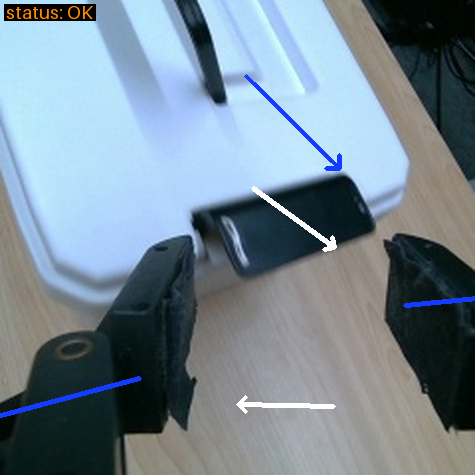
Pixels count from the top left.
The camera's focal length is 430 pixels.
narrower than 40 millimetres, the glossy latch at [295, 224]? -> Yes
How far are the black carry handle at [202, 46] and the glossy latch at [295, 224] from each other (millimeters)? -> 75
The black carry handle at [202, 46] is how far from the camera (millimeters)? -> 161
